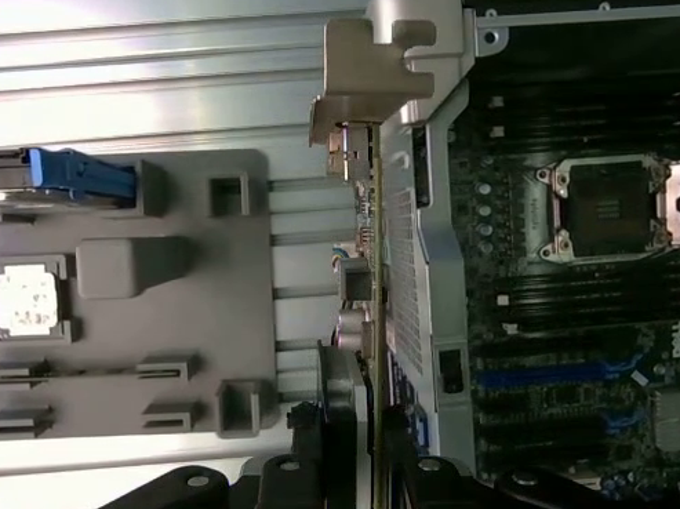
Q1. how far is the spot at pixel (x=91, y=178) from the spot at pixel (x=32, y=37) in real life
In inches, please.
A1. About 7.3 inches apart.

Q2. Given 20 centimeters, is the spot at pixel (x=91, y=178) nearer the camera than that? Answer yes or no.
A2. No

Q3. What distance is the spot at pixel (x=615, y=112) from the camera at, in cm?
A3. It's roughly 39.0 centimeters from the lens.

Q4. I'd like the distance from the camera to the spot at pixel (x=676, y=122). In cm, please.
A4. Approximately 39.0 centimeters.

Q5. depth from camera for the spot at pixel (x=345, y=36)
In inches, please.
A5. The depth is 5.2 inches.

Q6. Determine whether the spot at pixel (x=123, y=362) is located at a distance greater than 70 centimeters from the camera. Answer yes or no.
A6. No

